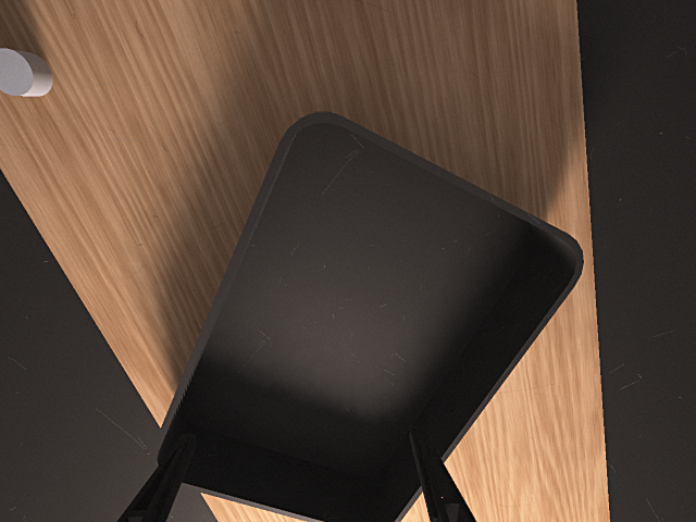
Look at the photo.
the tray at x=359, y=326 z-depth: 0.232 m
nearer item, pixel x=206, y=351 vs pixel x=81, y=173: Pixel x=81, y=173
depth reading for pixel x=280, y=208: 0.203 m
